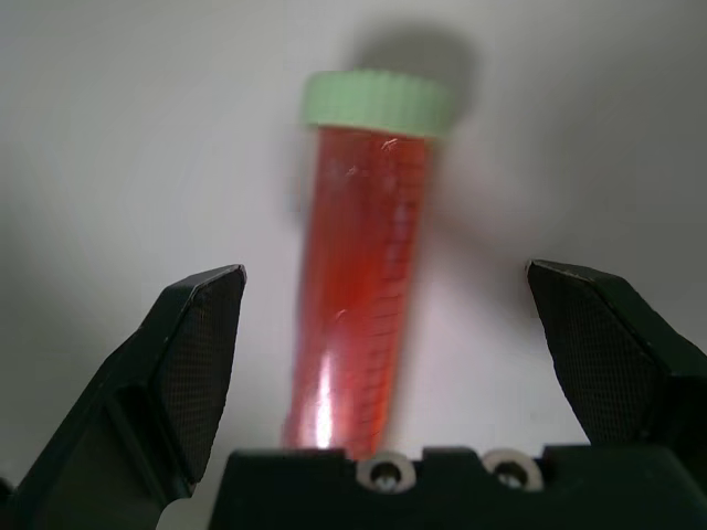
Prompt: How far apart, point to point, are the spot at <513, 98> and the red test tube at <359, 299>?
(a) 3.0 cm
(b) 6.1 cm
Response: b

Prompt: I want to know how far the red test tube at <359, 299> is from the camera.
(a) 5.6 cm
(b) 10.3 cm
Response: b

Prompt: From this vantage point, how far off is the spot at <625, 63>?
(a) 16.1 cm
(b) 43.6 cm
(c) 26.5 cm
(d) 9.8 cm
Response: d

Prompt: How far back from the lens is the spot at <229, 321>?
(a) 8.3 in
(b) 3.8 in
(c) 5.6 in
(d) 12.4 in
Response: b

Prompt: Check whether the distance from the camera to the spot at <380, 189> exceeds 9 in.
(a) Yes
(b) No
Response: b

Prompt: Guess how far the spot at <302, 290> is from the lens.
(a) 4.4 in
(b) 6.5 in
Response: a

